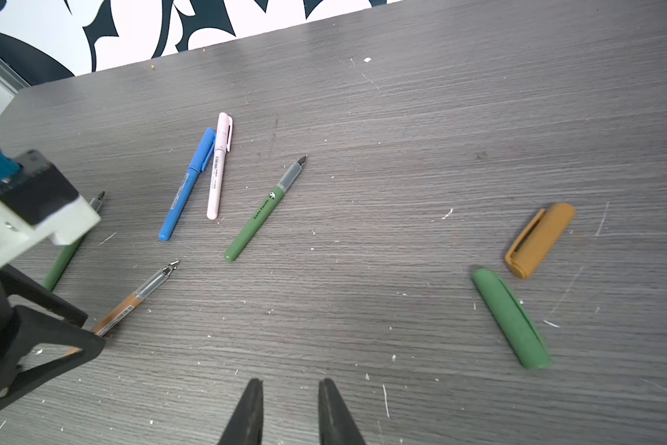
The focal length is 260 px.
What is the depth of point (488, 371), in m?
0.161
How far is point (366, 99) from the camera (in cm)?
29.0
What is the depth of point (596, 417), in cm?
14.0
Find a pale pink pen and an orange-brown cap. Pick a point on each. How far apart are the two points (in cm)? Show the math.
Pale pink pen: at (218, 166), depth ≈ 29.2 cm
Orange-brown cap: at (541, 240), depth ≈ 17.6 cm
Offset across the image ≈ 25.9 cm
Depth offset = 29.2 − 17.6 = 11.6 cm
Straight-line distance = √(offset across the image² + depth offset²) = √(25.9² + 11.6²) = 28.4 cm
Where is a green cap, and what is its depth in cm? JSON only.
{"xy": [512, 318], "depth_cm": 16.1}
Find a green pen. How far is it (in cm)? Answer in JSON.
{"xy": [262, 211], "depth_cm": 24.8}
